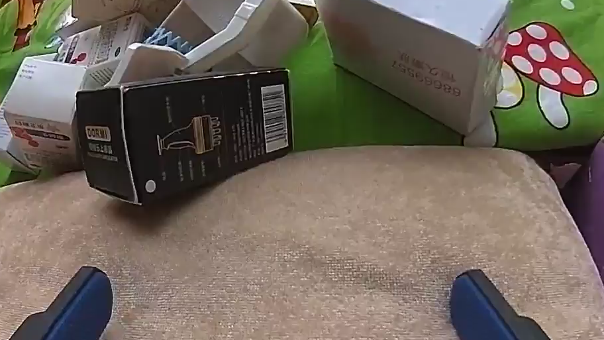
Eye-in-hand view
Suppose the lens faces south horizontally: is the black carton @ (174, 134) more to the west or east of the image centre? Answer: east
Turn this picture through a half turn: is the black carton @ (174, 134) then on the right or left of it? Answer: right
